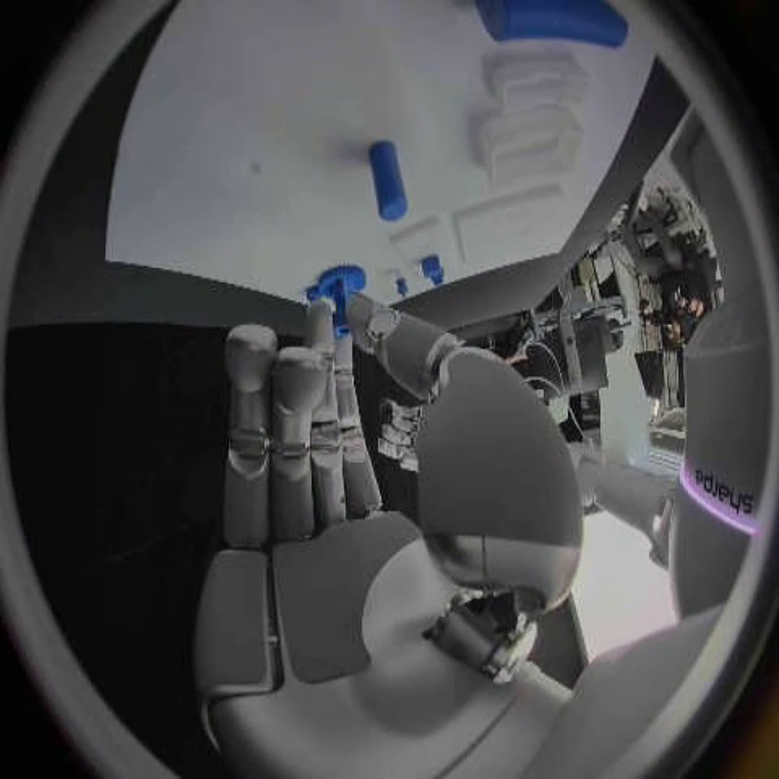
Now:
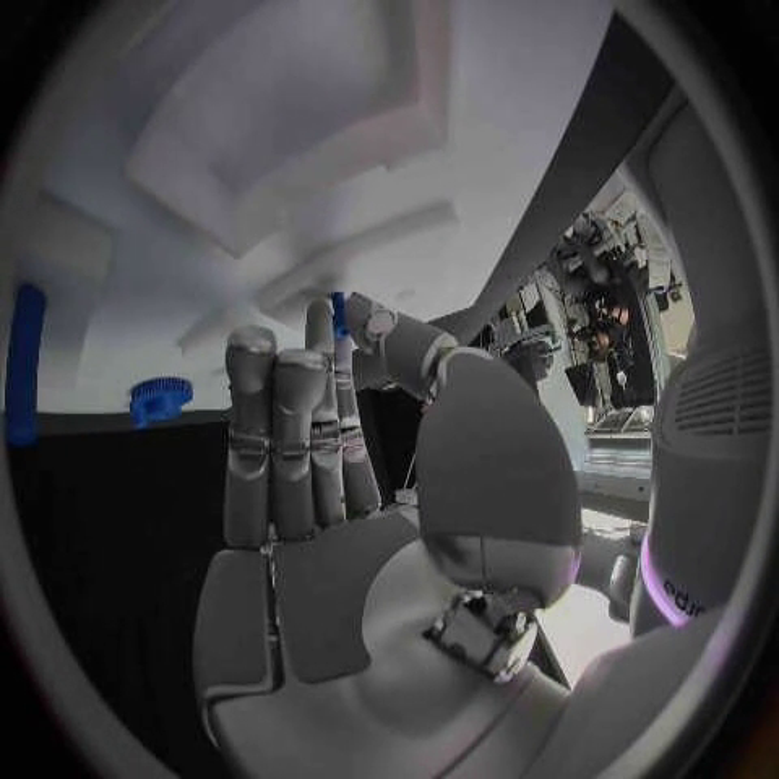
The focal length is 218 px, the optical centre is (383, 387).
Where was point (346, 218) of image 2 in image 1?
[515, 188]
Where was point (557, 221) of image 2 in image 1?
[614, 199]
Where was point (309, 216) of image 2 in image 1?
[503, 183]
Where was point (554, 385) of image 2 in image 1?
[622, 365]
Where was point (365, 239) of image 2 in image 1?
[519, 199]
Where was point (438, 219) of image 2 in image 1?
[551, 195]
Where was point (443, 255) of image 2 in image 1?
[549, 213]
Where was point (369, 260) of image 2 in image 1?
[517, 209]
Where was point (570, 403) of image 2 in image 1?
[637, 389]
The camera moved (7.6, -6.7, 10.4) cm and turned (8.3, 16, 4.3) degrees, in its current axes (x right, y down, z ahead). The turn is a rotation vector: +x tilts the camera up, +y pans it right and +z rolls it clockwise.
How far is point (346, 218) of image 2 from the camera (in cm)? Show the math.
Match in image 1: (515, 188)
Lens distortion: too large to triangulate
Depth: about 7.9 cm
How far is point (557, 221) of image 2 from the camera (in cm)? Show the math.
Match in image 1: (614, 199)
Lens distortion: too large to triangulate
Depth: about 11.0 cm
